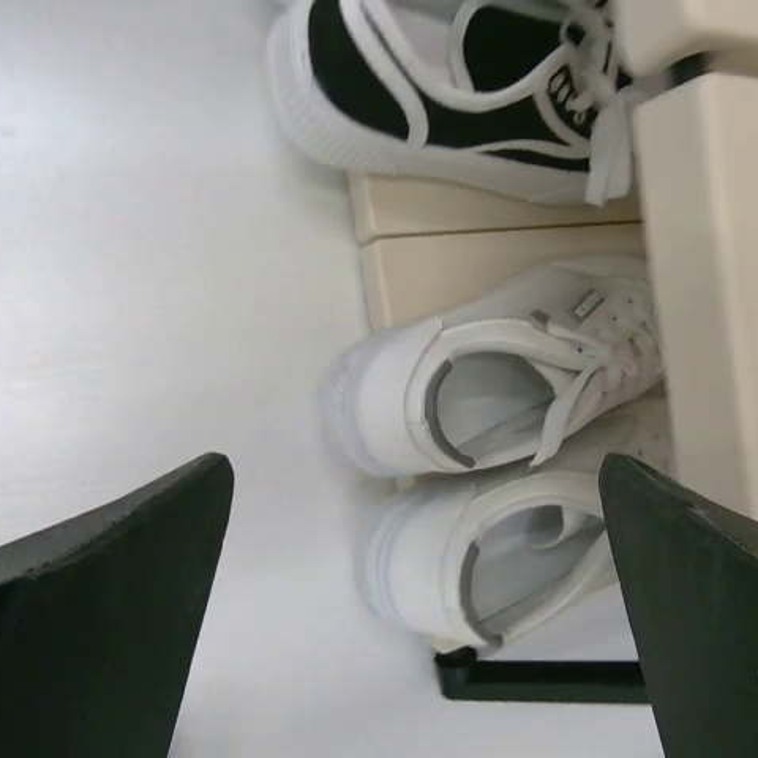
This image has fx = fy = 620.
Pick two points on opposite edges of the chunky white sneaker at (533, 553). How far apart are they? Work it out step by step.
Real span ≈ 7.1 cm
Edges: (502, 469), (555, 613)
Span in the image = sqrt((555 - 502)^2 + (613 - 469)^2) = 153 px
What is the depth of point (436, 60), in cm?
27.1
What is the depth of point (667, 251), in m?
0.153
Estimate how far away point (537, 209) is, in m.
0.369
